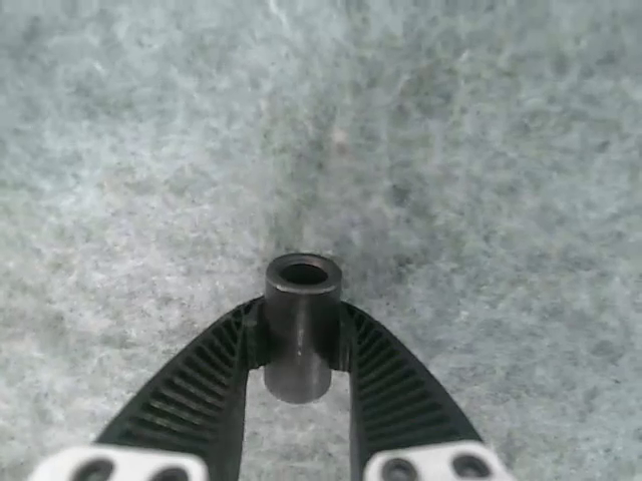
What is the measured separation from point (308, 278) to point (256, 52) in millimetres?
60

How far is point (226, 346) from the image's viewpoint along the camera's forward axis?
0.107 m

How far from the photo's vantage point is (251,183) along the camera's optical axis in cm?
12.7

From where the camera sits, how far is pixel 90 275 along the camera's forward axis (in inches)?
5.34

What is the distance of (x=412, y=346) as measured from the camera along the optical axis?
0.140 meters

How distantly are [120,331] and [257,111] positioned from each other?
8.0 cm

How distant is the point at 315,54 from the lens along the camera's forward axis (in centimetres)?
11.7

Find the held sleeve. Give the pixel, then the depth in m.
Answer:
(302, 346), 0.111 m

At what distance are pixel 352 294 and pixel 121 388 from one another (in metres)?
0.081

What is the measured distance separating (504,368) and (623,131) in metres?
0.076

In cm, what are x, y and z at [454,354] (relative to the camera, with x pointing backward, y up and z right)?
(-14.0, -3.5, 3.8)

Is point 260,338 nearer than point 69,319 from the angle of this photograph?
Yes

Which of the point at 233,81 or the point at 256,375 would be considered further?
the point at 256,375

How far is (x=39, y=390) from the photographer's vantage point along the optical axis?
0.484 feet

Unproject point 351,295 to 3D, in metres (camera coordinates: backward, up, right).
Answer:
(-0.135, -0.016, 0.006)

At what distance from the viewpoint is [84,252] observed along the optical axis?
0.438ft

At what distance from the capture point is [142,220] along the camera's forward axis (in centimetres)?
13.0
